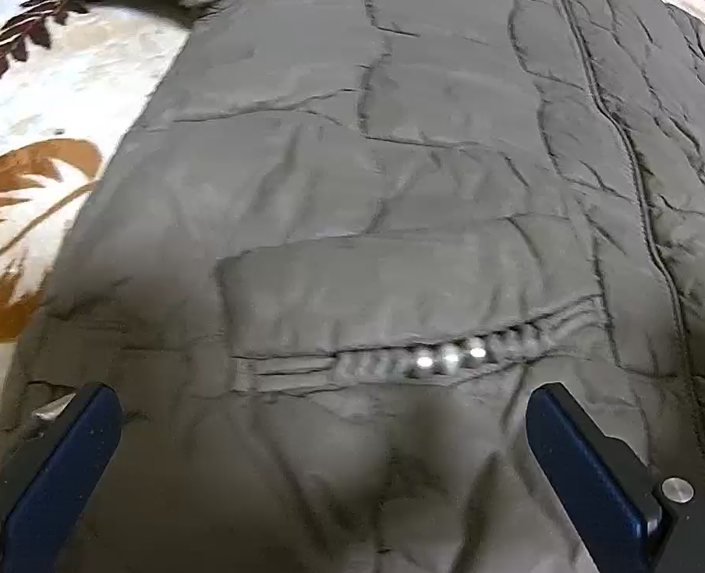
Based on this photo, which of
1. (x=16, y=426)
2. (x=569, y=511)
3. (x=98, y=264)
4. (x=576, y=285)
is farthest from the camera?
(x=576, y=285)

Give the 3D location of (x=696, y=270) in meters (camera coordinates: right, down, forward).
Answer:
(0.176, -0.004, 0.199)

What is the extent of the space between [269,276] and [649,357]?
0.498 ft

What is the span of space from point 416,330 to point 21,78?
0.267 metres

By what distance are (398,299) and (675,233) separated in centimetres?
16.6

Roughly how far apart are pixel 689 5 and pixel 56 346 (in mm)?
764

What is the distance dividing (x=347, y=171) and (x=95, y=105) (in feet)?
0.498

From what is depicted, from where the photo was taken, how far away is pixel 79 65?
23.0cm

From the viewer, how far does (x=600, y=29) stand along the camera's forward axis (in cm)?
30.1

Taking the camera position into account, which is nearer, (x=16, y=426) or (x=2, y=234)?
(x=16, y=426)

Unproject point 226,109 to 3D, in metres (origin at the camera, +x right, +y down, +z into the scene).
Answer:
(-0.053, -0.075, 0.189)

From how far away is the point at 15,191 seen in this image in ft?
0.614

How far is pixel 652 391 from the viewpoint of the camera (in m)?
0.159

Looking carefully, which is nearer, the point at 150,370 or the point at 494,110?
the point at 150,370

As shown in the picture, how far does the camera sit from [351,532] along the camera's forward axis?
0.130 m

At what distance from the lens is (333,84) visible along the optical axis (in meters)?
0.208

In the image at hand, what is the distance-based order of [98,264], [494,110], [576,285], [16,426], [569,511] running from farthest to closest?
[494,110]
[576,285]
[98,264]
[16,426]
[569,511]

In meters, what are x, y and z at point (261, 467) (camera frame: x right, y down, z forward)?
(-0.026, 0.054, 0.134)

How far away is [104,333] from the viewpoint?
0.464 ft

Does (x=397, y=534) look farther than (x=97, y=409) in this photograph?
Yes

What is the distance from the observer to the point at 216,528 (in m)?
0.122

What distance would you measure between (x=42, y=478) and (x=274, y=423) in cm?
8.0

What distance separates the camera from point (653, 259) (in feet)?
0.658
